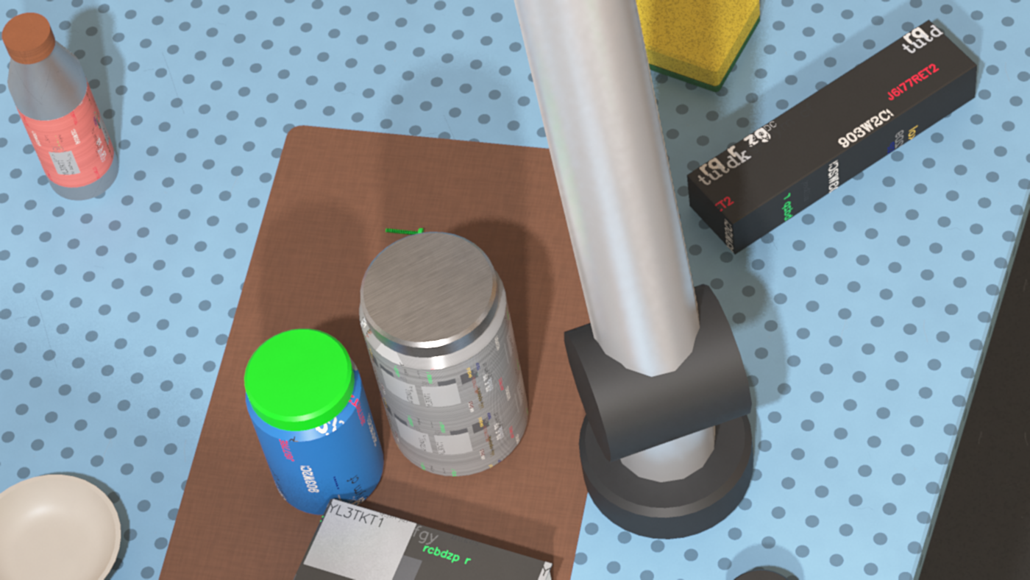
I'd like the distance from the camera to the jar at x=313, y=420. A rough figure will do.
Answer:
150 centimetres
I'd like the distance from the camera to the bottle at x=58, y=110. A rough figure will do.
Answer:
166 centimetres
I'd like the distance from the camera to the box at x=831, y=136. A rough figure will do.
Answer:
166 centimetres
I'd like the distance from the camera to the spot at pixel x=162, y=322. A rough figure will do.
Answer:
168 centimetres
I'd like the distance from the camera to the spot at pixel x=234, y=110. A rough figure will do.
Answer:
177 centimetres
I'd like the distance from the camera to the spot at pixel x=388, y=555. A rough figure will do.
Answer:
154 centimetres
